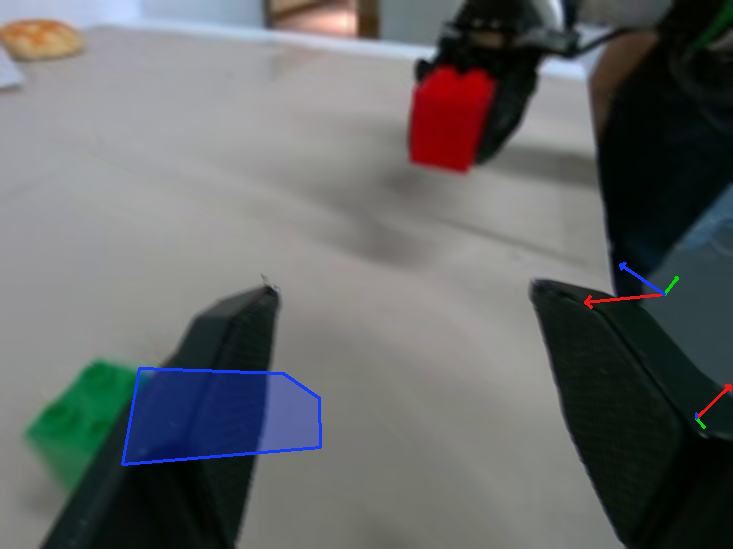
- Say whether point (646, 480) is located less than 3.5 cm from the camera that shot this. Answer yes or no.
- No.
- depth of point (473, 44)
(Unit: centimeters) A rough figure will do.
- 24 cm.
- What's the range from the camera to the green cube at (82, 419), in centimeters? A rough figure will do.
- 13 cm.
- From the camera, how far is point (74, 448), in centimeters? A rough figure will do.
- 13 cm.
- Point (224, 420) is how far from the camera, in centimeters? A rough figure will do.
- 7 cm.
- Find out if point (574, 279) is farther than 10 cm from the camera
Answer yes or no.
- Yes.
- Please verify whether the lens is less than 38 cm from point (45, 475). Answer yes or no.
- Yes.
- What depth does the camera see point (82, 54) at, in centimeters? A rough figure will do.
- 60 cm.
